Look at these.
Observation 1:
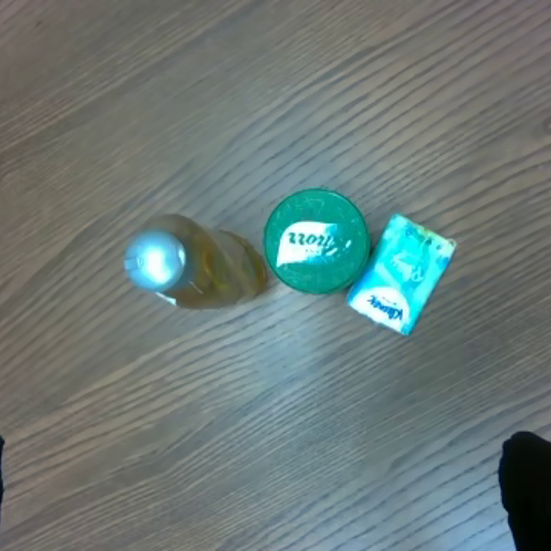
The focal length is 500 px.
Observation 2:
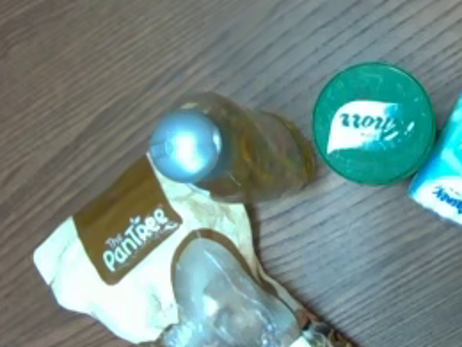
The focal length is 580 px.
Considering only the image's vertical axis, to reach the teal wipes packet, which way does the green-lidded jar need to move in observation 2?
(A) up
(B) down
B
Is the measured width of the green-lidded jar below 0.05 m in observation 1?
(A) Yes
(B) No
B
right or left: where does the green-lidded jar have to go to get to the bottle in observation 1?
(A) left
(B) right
A
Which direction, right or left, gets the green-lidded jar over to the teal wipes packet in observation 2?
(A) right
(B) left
A
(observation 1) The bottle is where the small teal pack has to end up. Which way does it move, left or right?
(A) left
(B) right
A
